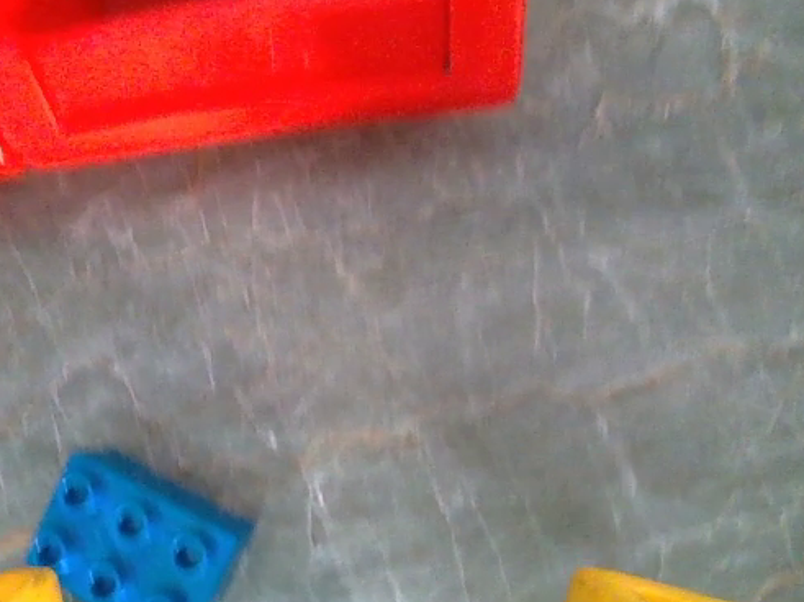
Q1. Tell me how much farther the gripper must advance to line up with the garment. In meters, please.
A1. no garment visible

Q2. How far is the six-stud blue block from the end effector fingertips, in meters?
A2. 0.075 m

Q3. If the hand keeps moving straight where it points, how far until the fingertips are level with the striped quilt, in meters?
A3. not in the image

